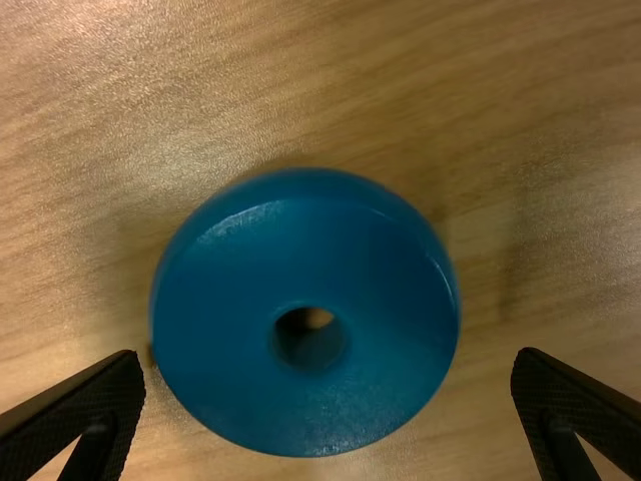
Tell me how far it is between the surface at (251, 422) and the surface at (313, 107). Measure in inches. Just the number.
3
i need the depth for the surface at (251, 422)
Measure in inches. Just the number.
3
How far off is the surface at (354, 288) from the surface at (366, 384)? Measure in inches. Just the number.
1
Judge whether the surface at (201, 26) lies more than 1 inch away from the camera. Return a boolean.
True
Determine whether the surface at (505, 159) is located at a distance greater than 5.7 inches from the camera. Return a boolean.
False
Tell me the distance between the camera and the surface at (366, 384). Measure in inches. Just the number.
3
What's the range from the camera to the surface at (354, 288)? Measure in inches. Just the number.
3
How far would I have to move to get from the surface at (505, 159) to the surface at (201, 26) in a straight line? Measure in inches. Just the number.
3
